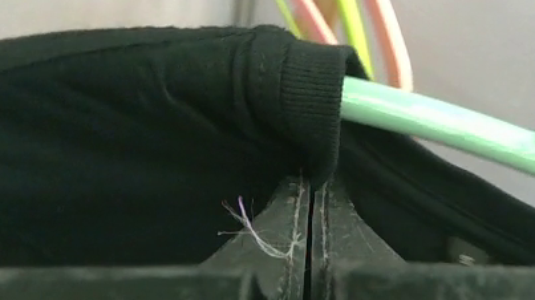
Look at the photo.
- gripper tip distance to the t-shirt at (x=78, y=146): 0.07 meters.
